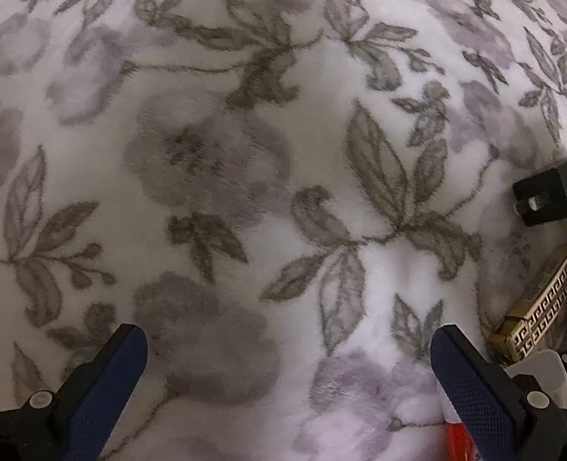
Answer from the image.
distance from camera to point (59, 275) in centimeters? 12.3 centimeters
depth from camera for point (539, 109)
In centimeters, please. 16.9 centimeters
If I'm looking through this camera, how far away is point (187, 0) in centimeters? 15.0 centimeters
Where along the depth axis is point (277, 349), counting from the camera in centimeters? 13.0 centimeters
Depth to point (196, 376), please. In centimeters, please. 12.4 centimeters
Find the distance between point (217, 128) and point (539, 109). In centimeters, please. 20.4 centimeters
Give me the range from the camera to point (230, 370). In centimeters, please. 12.6 centimeters
